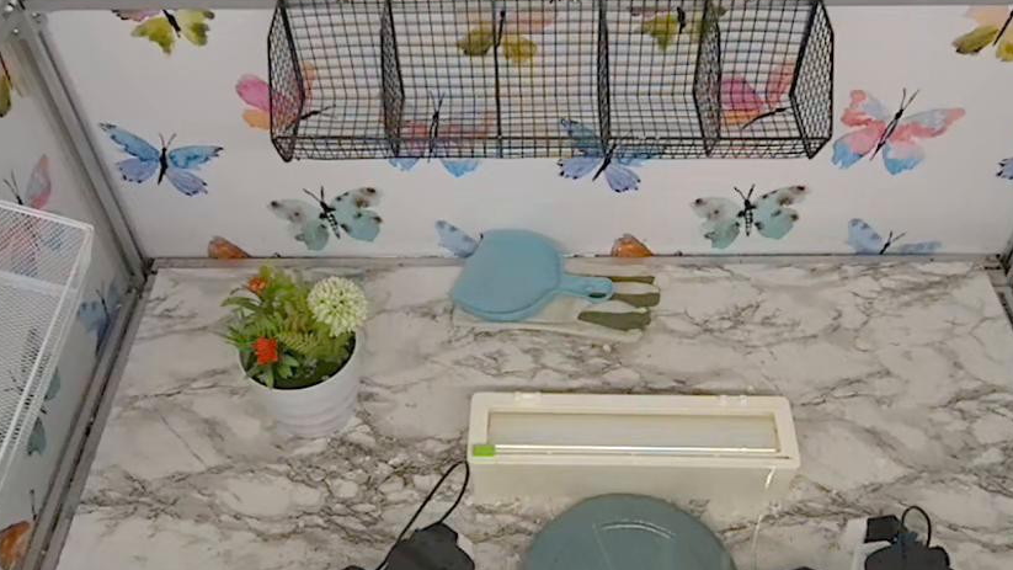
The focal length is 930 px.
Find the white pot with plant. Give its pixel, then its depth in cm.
(297, 346), 94.9 cm
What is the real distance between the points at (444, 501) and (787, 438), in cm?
36.8
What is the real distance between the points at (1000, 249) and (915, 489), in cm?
42.8
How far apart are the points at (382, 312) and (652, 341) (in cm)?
34.5
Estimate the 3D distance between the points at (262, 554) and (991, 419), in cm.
83.4
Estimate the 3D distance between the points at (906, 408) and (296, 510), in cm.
70.7
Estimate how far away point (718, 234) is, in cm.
124.9
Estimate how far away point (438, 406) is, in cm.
108.4
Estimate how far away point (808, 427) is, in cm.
106.8
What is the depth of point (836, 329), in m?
1.161
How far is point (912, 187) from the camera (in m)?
1.175
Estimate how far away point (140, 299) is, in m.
1.231
